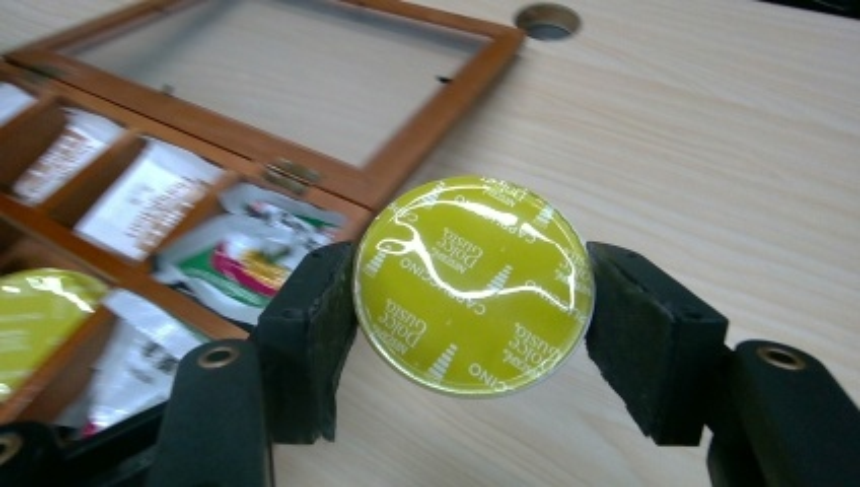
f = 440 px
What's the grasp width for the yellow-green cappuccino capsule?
Maybe 4.9 centimetres.

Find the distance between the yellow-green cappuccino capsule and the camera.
Approximately 8.8 centimetres.

